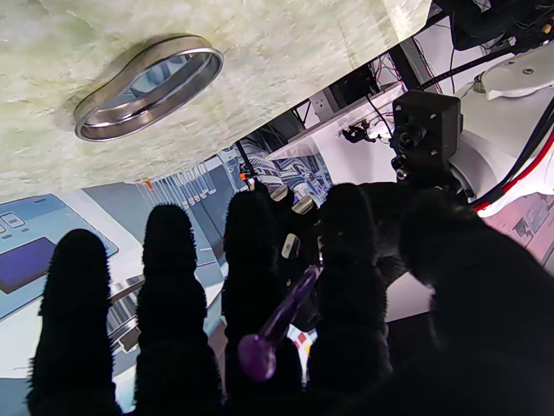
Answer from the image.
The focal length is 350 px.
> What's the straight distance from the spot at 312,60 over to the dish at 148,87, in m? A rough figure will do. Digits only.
0.33
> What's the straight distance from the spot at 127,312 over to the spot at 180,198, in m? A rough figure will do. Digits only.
0.43
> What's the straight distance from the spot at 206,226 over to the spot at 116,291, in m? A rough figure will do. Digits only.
0.44
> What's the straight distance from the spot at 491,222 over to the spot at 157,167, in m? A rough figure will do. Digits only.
0.77
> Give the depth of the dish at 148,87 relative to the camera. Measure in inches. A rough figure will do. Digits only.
17
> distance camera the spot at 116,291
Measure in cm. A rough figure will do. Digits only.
68
